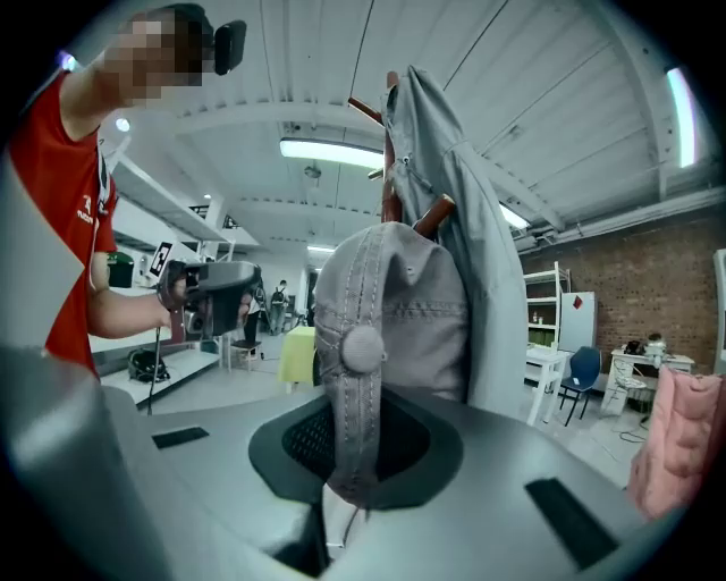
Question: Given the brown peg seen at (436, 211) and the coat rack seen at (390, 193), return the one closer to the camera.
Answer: The brown peg.

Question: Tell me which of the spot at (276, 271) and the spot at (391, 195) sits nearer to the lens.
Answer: The spot at (391, 195).

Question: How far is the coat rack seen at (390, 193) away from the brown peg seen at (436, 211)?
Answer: 0.3 feet.

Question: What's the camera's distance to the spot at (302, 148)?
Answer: 4.2 feet.

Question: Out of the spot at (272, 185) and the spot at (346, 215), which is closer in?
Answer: The spot at (272, 185).

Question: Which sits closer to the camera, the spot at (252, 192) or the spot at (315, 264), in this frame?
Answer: The spot at (252, 192).

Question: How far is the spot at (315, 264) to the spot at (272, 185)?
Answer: 8.5 feet.

